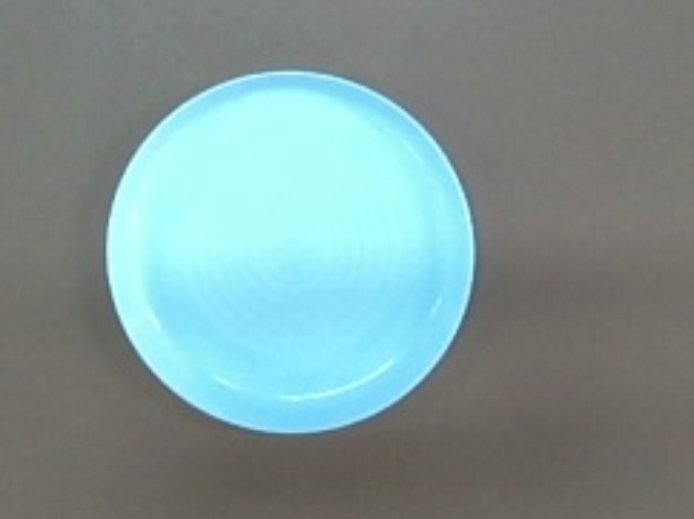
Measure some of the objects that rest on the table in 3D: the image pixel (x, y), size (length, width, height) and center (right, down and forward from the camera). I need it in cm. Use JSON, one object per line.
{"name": "light blue round lid", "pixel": [288, 250], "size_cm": [18.0, 17.9, 1.5], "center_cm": [-2.8, -0.1, 57.0]}

